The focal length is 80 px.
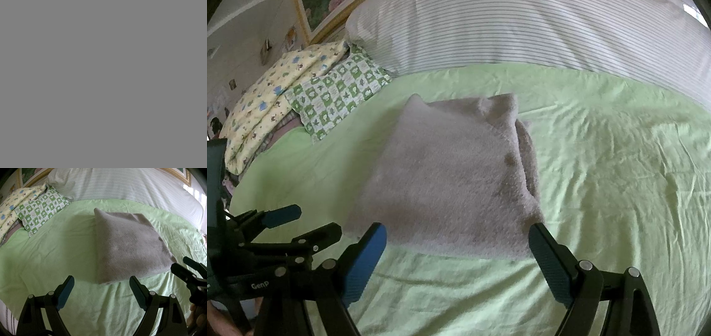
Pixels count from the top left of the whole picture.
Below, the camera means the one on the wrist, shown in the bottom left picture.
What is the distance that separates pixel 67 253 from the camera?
0.271m

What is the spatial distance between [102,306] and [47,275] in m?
0.204

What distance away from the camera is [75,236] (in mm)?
328

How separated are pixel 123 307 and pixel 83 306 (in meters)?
0.099

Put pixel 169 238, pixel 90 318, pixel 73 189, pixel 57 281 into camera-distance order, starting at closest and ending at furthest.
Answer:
pixel 90 318
pixel 57 281
pixel 169 238
pixel 73 189

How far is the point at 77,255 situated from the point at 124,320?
24.1cm

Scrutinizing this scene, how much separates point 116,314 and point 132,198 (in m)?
0.624

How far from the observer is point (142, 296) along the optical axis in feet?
0.211

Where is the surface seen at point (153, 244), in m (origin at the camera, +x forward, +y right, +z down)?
(0.211, 0.153, -0.023)

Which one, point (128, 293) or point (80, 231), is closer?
point (128, 293)

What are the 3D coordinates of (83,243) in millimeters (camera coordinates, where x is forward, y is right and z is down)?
(296, -77, -31)

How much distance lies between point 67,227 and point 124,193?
1.406ft

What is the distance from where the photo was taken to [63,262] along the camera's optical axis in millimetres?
250

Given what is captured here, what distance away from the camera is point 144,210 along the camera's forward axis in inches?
16.21

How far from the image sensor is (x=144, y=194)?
1.306 ft

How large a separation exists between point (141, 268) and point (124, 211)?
0.349 metres

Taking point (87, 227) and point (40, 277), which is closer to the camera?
point (40, 277)

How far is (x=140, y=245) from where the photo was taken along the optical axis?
20.4 centimetres

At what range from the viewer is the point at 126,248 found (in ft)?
0.661

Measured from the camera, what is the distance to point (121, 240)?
0.695 ft

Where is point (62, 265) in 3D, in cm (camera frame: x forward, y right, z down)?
(24.2, -13.6, 4.4)

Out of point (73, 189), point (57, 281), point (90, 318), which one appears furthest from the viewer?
point (73, 189)

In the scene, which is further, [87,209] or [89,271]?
[87,209]
